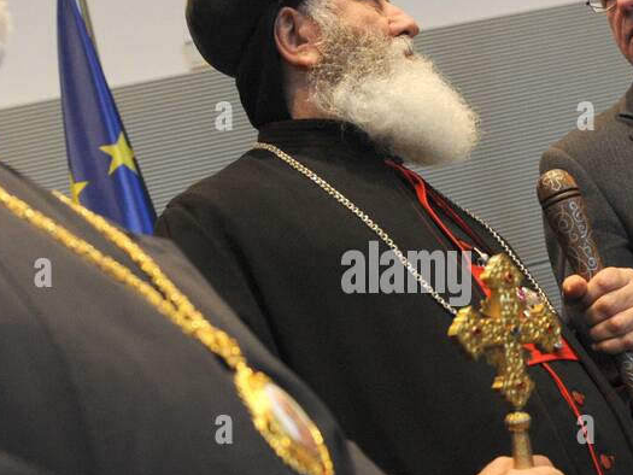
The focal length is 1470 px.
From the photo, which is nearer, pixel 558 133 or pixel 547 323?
pixel 547 323

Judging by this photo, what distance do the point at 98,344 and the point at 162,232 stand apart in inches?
46.0

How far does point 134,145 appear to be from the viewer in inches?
212

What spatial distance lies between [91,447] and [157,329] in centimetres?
22

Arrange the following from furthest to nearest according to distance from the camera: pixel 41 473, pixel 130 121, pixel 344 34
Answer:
pixel 130 121, pixel 344 34, pixel 41 473

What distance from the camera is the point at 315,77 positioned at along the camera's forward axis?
298cm

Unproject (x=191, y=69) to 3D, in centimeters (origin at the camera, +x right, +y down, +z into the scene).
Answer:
(-46, -62, 552)

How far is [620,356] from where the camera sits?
2712 millimetres

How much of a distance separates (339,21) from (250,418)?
159 centimetres

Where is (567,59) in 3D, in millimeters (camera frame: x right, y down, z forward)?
(953, -674, 5600)

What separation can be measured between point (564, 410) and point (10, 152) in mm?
3388

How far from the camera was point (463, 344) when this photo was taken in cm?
231

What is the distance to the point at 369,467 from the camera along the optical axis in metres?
1.76

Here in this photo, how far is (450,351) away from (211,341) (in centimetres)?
82

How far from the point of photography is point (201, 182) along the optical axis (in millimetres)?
2760

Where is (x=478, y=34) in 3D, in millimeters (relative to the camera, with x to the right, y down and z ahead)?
(606, -758, 5544)

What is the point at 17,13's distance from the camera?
563cm

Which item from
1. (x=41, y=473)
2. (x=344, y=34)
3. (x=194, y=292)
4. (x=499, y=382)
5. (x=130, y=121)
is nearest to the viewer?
(x=41, y=473)

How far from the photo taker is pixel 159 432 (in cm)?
145

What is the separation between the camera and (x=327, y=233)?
102 inches

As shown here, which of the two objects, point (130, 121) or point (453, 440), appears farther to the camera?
point (130, 121)

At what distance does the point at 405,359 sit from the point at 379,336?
0.06 meters

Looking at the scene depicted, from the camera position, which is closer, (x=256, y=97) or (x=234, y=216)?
(x=234, y=216)
